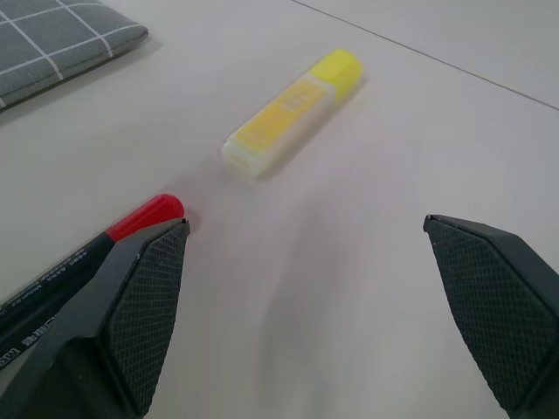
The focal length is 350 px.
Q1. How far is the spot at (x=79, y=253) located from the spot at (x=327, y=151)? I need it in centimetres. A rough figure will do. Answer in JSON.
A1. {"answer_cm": 14}

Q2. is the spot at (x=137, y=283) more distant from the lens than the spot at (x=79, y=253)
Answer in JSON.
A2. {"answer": false}

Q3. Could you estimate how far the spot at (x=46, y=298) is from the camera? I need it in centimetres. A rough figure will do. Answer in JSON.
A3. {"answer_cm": 13}

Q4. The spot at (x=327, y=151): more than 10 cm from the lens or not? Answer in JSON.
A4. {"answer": true}

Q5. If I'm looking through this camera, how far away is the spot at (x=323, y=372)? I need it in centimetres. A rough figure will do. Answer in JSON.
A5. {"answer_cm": 13}

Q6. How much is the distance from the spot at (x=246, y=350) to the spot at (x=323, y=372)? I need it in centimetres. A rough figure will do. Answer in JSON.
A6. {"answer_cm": 3}

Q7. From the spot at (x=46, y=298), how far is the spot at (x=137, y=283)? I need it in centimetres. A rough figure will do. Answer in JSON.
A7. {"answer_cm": 9}

